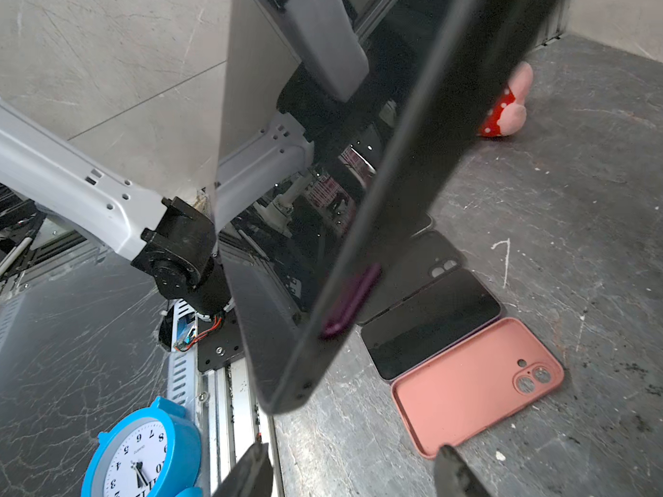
[INFO] the black phone seen at (452, 306) horizontal side vs hand: right
[INFO] sideways offset of the pink case seen at (462, 390) from fingertips (cm): 10.3 to the right
[INFO] the dark phone case seen at (430, 257) horizontal offset from tool tip (cm): 9.3 to the right
[INFO] tool tip to the pink case seen at (462, 390) along axis (cm): 17.1
[INFO] fingers to the black phone seen at (452, 306) forward along the tool axis (cm): 24.6
